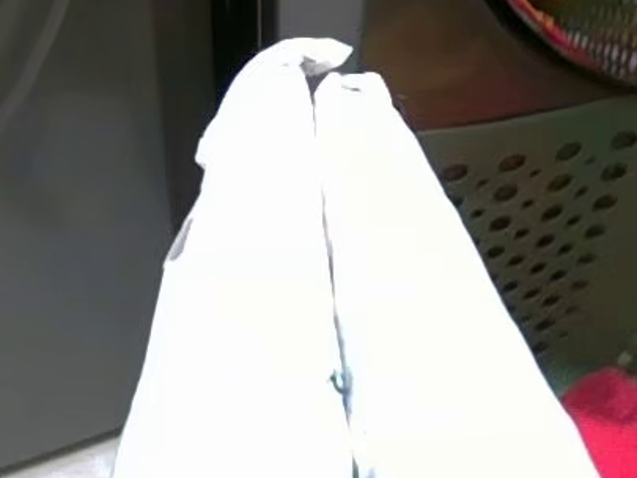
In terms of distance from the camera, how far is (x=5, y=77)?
0.549 m

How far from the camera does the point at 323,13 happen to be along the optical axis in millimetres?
583

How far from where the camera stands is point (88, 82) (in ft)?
1.861

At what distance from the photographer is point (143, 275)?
71.3cm

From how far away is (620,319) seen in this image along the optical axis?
0.829 meters

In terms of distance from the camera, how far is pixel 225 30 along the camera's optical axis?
2.045 feet

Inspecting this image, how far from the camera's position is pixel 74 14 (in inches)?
20.79

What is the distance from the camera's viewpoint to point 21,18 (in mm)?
535

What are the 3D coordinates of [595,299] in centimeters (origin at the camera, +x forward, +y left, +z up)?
(82.3, -20.9, -4.4)

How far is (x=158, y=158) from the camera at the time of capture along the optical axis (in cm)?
63.6
